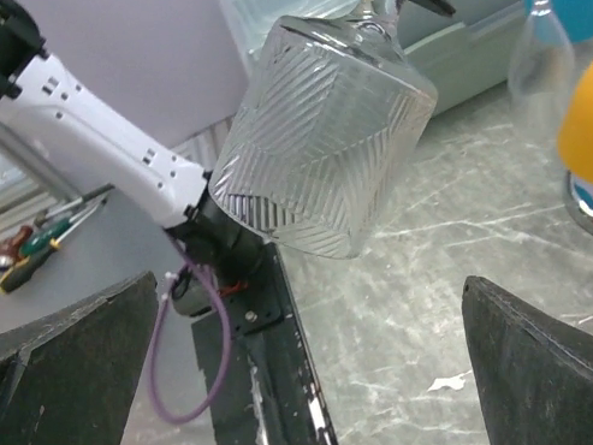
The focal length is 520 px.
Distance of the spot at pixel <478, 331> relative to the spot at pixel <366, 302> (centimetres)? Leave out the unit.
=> 45.9
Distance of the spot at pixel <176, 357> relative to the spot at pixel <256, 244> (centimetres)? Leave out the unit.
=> 16.6
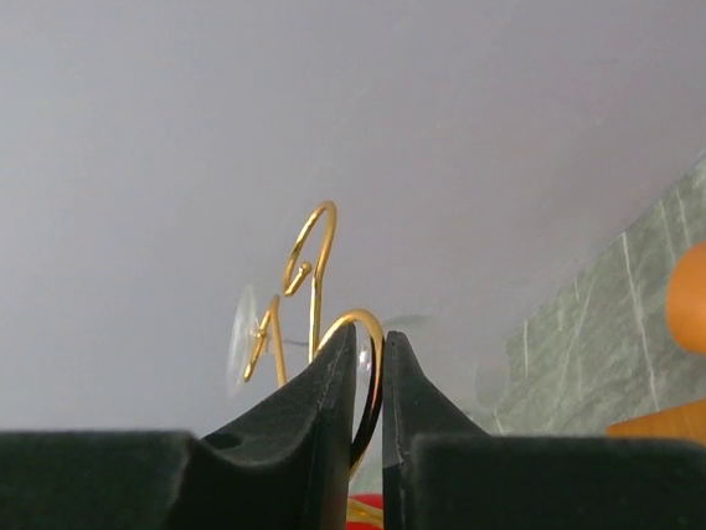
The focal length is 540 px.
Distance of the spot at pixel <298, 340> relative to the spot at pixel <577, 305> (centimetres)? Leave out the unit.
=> 31.4
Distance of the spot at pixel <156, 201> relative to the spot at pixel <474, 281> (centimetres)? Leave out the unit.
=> 32.3
